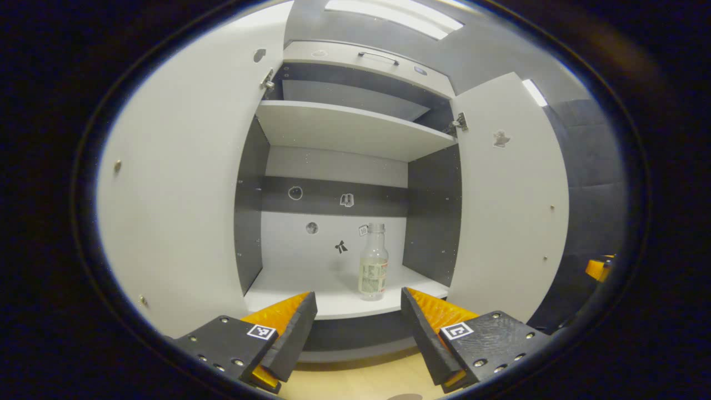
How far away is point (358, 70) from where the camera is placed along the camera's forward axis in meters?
0.33

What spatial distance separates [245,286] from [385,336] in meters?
0.48

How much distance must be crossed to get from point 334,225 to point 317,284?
0.22 meters

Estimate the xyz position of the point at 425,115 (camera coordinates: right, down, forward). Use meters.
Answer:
(0.249, -0.351, 0.524)

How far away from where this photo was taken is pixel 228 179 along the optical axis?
0.22m

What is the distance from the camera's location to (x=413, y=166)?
0.63 metres

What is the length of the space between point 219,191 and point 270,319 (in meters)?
0.20

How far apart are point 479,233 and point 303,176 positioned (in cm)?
53.7

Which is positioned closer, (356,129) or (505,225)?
(505,225)

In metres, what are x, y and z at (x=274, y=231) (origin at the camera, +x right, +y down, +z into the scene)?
(-0.258, 0.102, 0.518)

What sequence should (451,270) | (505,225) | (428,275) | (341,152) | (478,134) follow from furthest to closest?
1. (341,152)
2. (428,275)
3. (451,270)
4. (478,134)
5. (505,225)

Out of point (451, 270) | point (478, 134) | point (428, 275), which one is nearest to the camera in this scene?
point (478, 134)

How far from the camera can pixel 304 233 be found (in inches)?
21.57

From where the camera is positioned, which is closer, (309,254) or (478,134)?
(478,134)

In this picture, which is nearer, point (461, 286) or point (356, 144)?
point (461, 286)

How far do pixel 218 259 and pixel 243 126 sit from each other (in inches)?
9.27

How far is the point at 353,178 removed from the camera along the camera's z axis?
1.990ft

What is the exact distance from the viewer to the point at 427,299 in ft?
0.40

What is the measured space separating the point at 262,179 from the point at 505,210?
25.05 inches

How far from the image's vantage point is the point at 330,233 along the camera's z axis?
574mm

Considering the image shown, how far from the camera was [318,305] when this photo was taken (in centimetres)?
32.4

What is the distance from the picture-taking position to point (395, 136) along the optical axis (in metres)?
0.43

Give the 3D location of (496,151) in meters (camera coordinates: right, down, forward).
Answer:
(0.309, -0.127, 0.282)
